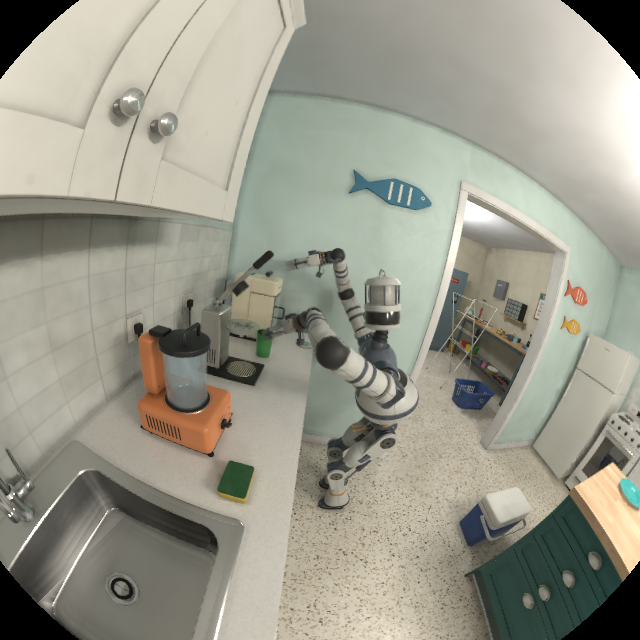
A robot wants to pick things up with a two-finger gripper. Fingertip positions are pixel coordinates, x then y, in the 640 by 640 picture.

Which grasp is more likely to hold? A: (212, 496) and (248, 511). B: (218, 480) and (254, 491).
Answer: B

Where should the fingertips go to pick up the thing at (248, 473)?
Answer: [[219, 478], [254, 488]]

